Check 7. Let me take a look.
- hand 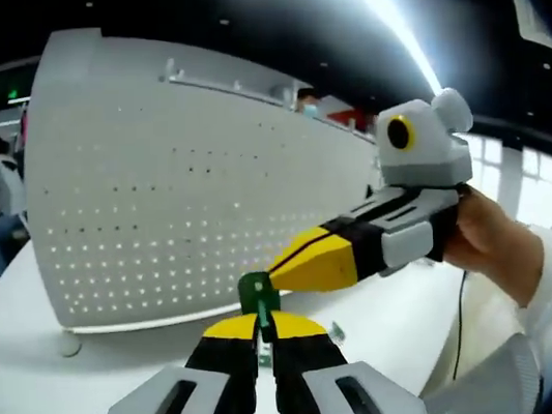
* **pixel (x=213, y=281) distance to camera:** 0.34 meters
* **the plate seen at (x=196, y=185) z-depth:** 0.29 meters
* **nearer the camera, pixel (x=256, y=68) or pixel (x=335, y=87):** pixel (x=256, y=68)
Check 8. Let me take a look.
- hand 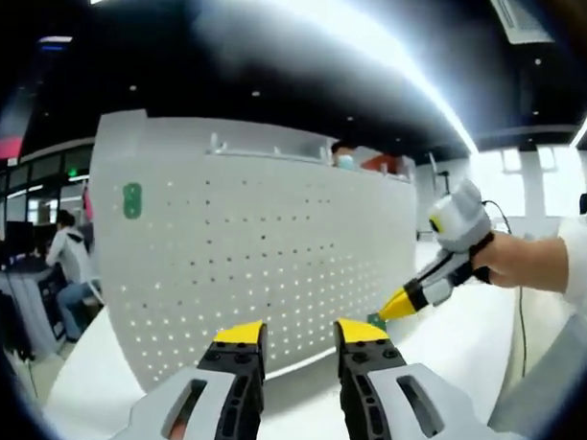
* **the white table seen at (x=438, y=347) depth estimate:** 0.28 meters
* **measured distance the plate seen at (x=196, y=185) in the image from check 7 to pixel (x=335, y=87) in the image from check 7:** 3.97 meters
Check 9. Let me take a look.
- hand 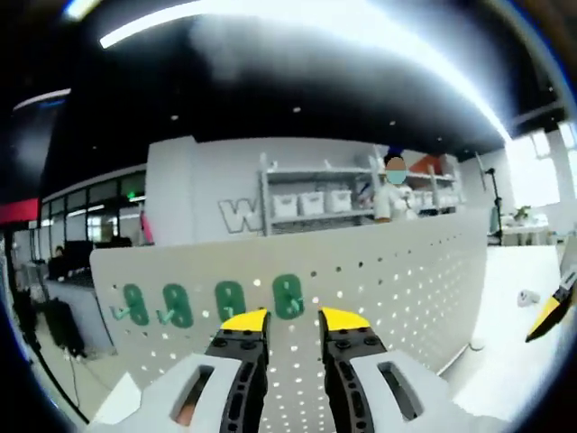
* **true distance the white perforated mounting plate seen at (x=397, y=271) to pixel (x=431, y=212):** 3.64 meters
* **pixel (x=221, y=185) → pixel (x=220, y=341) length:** 2.76 meters
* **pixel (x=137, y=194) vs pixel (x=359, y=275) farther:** pixel (x=137, y=194)
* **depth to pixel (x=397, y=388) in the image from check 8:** 0.04 meters
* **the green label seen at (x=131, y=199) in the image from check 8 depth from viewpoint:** 0.19 meters
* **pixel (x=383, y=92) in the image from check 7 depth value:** 3.29 meters
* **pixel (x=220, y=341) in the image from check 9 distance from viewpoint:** 0.07 meters
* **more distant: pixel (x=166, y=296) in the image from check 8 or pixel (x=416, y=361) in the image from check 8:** pixel (x=416, y=361) in the image from check 8
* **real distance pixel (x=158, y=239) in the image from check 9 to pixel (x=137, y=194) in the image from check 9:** 1.39 meters
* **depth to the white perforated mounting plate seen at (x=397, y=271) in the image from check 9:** 0.19 meters
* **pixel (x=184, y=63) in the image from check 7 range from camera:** 2.25 meters
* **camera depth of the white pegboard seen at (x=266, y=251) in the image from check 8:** 0.29 meters
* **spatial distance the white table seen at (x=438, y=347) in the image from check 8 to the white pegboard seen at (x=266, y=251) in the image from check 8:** 0.40 meters
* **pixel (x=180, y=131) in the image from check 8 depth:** 2.38 meters
